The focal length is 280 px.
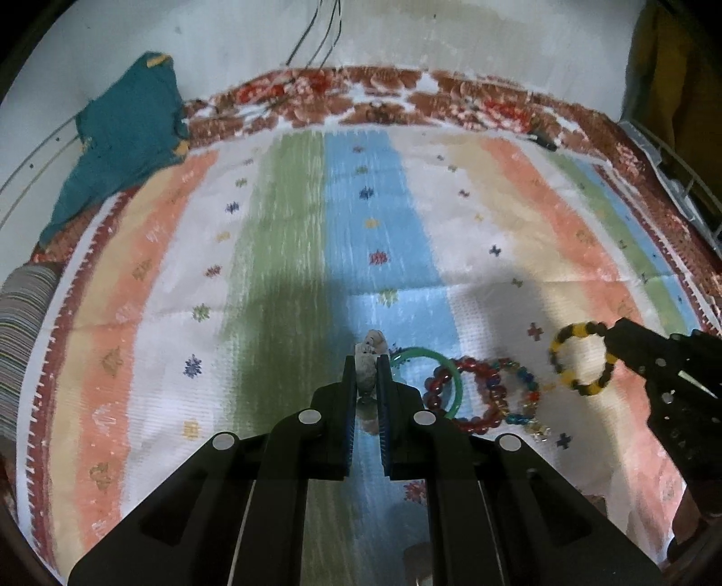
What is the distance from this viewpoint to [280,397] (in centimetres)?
21.1

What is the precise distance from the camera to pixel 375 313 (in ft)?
0.848

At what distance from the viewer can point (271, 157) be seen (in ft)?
1.376

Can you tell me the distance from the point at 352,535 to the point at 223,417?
0.463 feet

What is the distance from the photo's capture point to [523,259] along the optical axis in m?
0.298

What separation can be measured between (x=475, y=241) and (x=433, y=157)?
20.7 cm

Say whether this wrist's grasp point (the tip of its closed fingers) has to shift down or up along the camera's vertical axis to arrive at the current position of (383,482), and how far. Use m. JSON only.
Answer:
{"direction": "down", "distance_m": 0.106}

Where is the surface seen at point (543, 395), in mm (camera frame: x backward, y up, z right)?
(-209, -91, 166)

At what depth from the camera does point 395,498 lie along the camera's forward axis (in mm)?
169

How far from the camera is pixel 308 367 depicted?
22.8cm

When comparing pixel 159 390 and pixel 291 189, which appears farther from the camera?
pixel 291 189

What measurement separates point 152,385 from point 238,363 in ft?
0.339

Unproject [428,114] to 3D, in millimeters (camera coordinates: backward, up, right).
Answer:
(-540, 433, 146)

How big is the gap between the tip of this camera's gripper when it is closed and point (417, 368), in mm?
112

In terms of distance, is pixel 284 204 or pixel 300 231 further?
pixel 284 204

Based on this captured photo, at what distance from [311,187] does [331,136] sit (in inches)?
6.94

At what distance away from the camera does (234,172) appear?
396mm

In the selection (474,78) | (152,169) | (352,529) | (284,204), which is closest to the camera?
(352,529)

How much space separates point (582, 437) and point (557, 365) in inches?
3.20

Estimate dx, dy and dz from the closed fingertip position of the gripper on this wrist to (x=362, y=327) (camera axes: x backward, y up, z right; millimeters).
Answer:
(-120, 7, -3)

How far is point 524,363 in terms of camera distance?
0.226m

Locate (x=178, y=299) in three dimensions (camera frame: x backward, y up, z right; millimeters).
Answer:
(-258, -3, -209)

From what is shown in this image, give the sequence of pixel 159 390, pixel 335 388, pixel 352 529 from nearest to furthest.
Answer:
1. pixel 335 388
2. pixel 352 529
3. pixel 159 390

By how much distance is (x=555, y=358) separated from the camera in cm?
22.7

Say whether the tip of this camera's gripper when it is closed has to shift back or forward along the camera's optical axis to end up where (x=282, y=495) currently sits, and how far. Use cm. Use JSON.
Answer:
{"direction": "back", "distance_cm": 8.5}

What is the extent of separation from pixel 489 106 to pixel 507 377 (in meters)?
0.723
